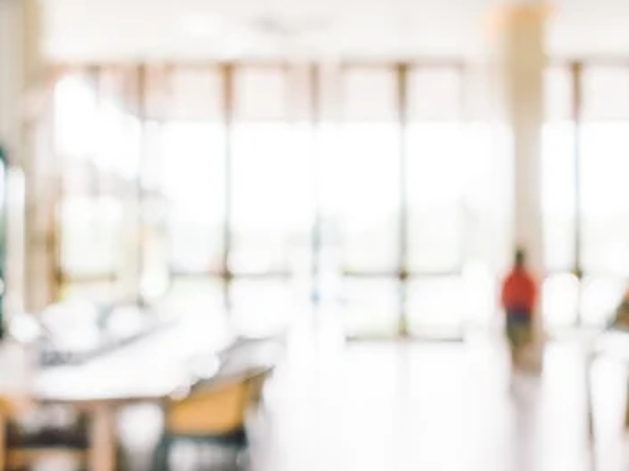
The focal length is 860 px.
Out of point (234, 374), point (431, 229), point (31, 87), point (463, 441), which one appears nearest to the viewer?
point (234, 374)

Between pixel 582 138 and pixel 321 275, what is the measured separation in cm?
442

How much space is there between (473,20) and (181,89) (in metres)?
4.73

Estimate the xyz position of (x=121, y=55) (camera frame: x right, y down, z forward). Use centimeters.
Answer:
(-283, -264, 1279)

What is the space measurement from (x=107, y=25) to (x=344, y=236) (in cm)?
463

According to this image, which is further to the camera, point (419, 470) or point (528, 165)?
point (528, 165)

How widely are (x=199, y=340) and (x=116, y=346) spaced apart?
859 millimetres

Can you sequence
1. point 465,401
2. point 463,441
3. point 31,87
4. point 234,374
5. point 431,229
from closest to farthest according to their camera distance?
1. point 234,374
2. point 463,441
3. point 465,401
4. point 31,87
5. point 431,229

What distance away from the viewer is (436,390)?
8.76 metres

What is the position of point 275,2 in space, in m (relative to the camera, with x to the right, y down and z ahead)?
(-0.45, -2.72, 10.14)

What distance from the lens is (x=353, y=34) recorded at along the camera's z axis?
449 inches

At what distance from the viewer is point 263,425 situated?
6862 millimetres

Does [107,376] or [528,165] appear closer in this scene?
[107,376]

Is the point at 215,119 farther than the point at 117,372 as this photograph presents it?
Yes

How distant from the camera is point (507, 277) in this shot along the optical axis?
8902mm

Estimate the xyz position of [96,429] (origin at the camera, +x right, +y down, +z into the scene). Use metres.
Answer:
(-1.29, 1.15, 5.12)

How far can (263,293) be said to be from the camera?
43.5ft

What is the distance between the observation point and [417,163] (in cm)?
1328

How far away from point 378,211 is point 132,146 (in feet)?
12.9

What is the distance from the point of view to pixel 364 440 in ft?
21.0

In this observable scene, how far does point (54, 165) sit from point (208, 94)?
108 inches

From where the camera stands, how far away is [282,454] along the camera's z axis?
598 centimetres

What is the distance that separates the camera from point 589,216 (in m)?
12.7
